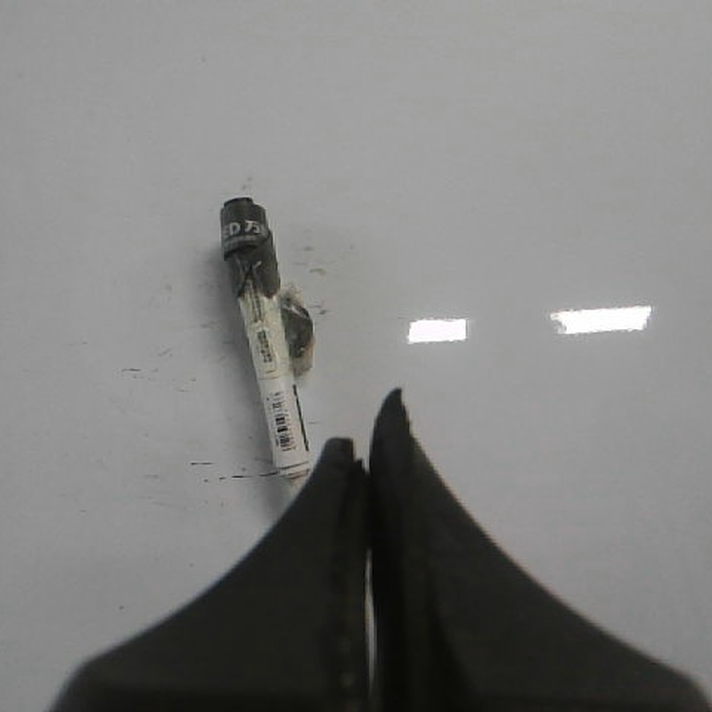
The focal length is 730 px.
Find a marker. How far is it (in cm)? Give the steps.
Position in the image: (249, 258)
Edges: (238, 197), (291, 480)
Span in pixels = √((291 - 238)² + (480 - 197)²) = 288 px
Actual span ≈ 11.9 cm
Depth = focal length · actual span / span in pixels = 730 · 11.9 / 288 = 30.2 cm
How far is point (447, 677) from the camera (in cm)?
6.2
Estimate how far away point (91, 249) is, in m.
0.328
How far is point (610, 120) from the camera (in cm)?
34.1
